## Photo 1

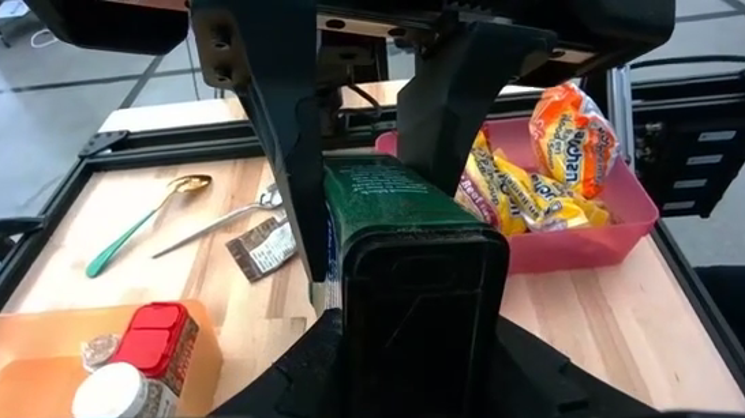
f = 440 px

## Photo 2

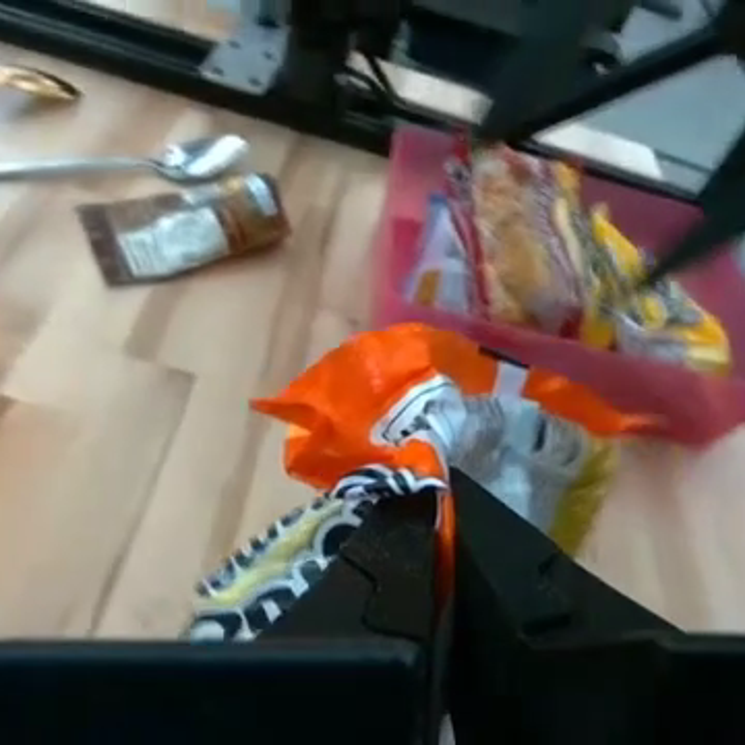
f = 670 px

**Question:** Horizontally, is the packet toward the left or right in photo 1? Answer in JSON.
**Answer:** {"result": "right"}

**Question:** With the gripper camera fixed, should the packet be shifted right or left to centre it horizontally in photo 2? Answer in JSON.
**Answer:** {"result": "right"}

